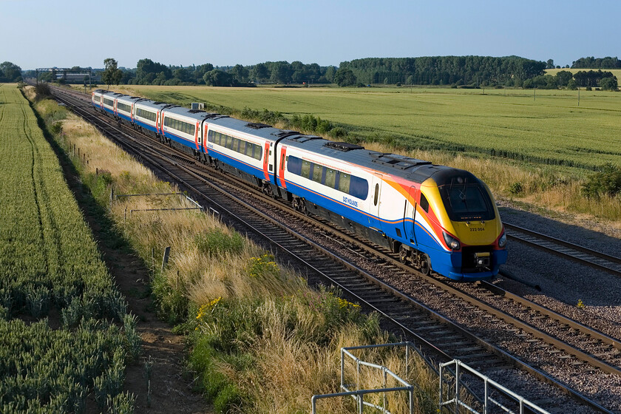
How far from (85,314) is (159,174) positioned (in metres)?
20.4

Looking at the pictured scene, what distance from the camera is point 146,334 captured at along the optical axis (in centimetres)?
1202

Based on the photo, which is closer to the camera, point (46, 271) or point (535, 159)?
point (46, 271)

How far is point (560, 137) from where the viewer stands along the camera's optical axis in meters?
54.6

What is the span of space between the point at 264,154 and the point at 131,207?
5.84 meters

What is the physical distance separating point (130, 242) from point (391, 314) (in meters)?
9.01

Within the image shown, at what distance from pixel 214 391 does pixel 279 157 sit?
14.6m

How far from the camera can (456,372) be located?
7.66 metres

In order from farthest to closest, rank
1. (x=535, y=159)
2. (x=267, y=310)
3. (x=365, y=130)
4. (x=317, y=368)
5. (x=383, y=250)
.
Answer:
1. (x=365, y=130)
2. (x=535, y=159)
3. (x=383, y=250)
4. (x=267, y=310)
5. (x=317, y=368)

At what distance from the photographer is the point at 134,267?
54.1 feet

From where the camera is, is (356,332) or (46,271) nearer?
(356,332)

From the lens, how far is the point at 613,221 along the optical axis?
21.1 metres

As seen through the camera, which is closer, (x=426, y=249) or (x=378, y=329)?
(x=378, y=329)

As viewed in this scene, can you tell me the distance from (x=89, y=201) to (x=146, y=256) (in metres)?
9.46

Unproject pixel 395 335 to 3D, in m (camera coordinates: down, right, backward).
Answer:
(2.50, 1.66, -11.95)

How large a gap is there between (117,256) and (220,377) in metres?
8.98

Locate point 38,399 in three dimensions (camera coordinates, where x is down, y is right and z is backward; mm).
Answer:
(2519, -3563, -8023)

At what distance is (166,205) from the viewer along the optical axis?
69.7ft

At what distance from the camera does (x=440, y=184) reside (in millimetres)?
14406

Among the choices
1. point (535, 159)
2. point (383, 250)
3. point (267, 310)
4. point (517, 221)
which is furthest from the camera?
point (535, 159)

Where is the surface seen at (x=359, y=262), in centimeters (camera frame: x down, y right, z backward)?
(152, 134, -1673)

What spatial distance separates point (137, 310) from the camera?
44.1ft

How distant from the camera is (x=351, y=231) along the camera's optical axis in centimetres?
1869
